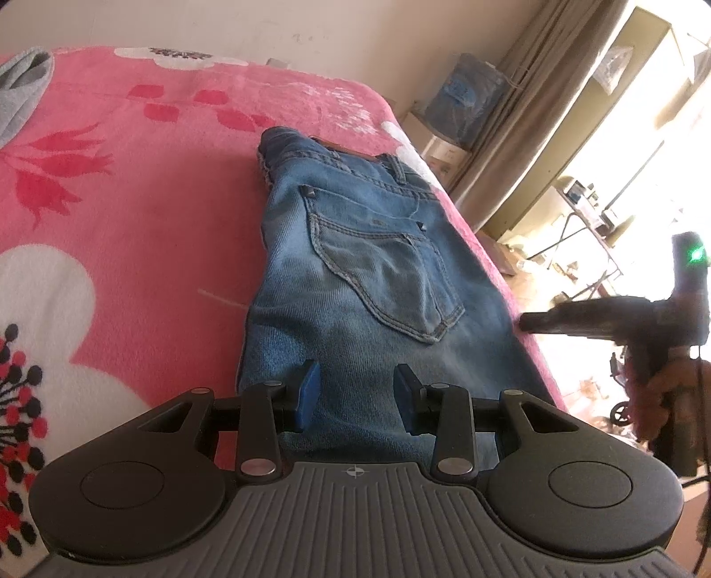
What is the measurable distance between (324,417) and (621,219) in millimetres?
1754

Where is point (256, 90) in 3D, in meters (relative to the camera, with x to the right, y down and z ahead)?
(-0.137, -0.282, 0.390)

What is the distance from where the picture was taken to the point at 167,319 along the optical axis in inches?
6.19

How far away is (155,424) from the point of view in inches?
2.91

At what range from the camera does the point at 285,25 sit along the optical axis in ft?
2.961

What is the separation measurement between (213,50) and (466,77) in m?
0.981

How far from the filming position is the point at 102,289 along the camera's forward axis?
5.78 inches

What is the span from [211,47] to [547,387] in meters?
1.344

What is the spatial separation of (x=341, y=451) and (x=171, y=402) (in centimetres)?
7.9

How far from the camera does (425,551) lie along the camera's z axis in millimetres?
41

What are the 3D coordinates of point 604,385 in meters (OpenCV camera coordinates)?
(1.310, 0.489, 1.348)

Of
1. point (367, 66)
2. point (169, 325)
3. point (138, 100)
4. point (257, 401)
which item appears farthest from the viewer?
point (367, 66)

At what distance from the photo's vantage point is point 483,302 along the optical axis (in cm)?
26.4

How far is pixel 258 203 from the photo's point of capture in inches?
9.75

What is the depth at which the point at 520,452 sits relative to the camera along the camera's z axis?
6.3 centimetres

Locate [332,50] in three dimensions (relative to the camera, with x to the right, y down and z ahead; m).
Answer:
(-0.085, -0.926, 1.032)

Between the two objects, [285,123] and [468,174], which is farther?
[468,174]

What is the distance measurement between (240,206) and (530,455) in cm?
23.8

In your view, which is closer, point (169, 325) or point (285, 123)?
point (169, 325)

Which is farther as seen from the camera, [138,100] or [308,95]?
[308,95]

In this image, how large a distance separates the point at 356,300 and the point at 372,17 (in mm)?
1287

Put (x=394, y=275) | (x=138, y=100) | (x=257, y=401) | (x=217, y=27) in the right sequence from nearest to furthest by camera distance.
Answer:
(x=257, y=401) → (x=394, y=275) → (x=138, y=100) → (x=217, y=27)

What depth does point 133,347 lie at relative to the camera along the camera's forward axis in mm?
139
